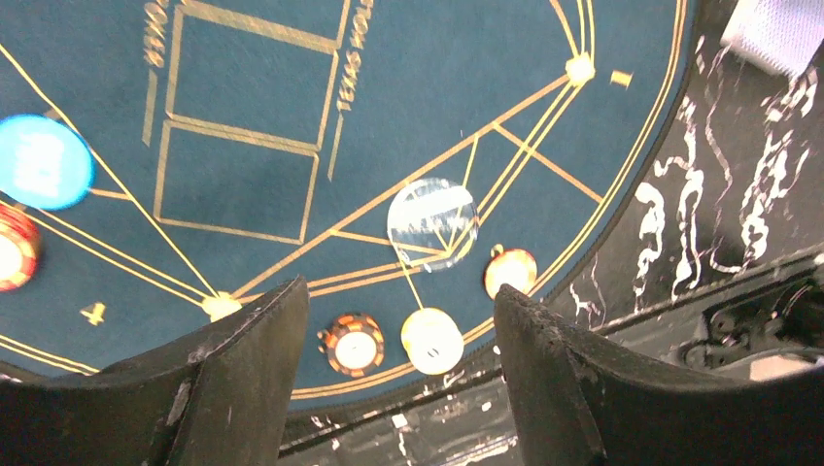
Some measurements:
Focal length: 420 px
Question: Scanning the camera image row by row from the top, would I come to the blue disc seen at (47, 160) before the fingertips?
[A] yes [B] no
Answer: A

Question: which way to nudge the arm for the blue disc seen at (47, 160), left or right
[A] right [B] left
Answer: B

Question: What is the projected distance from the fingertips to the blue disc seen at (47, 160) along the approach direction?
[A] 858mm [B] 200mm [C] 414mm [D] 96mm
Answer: D

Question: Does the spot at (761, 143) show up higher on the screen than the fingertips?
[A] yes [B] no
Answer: A

